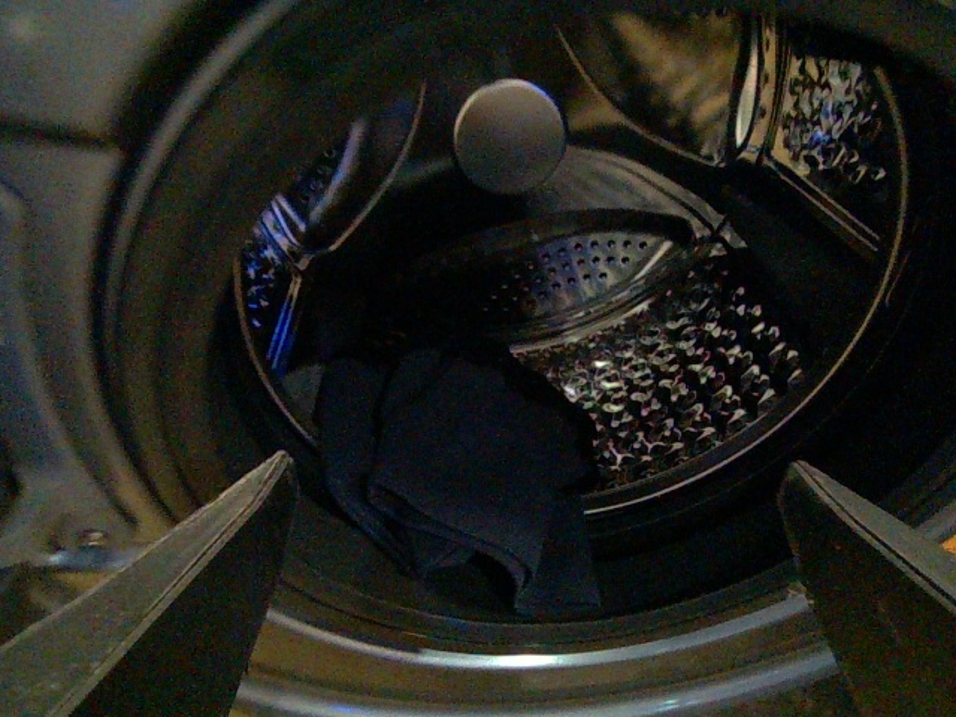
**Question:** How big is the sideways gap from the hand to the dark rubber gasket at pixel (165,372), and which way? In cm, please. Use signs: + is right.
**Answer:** -11.5

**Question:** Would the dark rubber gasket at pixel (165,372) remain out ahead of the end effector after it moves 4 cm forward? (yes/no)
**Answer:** yes

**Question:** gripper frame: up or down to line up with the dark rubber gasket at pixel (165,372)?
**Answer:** down

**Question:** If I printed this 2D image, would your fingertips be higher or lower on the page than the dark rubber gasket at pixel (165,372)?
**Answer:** lower

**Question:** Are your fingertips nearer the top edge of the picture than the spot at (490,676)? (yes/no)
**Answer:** yes

